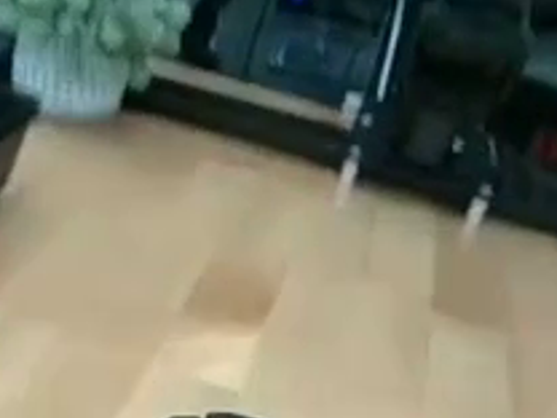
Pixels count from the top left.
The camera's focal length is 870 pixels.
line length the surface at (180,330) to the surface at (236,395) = 5.9 cm
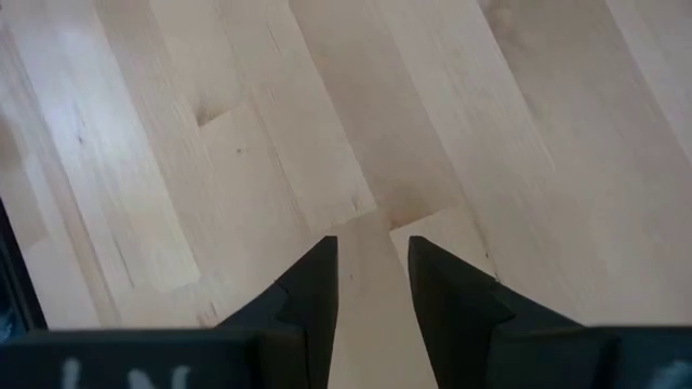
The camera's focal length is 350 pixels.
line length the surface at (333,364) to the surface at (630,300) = 16.4 cm
